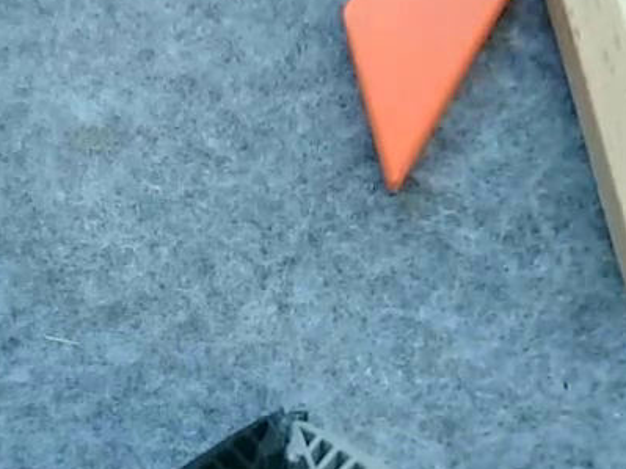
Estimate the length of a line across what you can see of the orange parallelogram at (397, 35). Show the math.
Real size ≈ 2.5 cm
Opposite edges: (345, 5), (465, 74)
Size in pixels = √((465 - 345)² + (74 - 5)²) = 138 px
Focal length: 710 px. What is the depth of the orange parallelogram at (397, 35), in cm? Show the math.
Depth = focal length × real size / size in pixels = 710 × 2.5 / 138 = 12.9 cm
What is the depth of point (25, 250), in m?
0.142
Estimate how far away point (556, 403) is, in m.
0.127
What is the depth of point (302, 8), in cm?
14.0
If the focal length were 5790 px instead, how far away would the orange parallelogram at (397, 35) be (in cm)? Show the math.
Depth = focal length × real size / size in pixels = 5790 × 2.5 / 138 = 104.9 cm
